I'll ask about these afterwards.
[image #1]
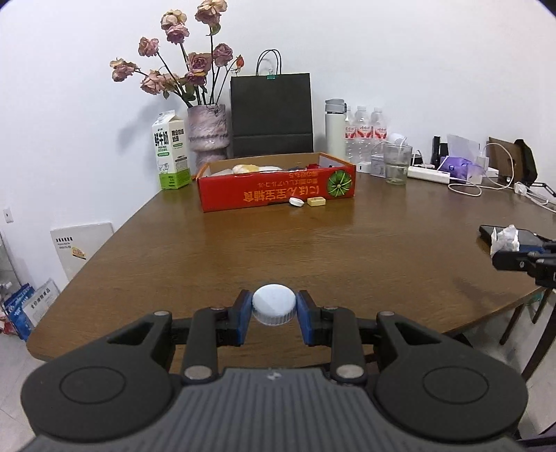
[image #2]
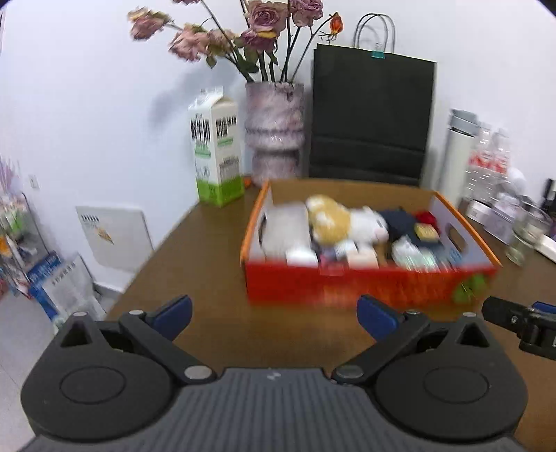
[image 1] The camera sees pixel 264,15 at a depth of 68.2 centimetres.
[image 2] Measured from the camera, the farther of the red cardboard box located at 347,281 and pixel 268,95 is pixel 268,95.
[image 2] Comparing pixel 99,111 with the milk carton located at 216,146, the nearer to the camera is the milk carton located at 216,146.
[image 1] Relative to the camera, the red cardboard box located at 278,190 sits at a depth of 51.1 centimetres.
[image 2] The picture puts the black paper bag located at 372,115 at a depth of 45.9 centimetres.
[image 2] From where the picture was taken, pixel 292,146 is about 52.5 centimetres away.
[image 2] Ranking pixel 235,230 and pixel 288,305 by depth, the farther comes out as pixel 235,230.
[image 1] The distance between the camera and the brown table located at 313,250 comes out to 34.6 centimetres.
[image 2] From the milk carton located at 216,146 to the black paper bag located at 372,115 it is 31.3 centimetres.
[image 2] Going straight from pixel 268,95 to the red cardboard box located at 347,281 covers 38.8 centimetres.
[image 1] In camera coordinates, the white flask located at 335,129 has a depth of 74.1 centimetres.
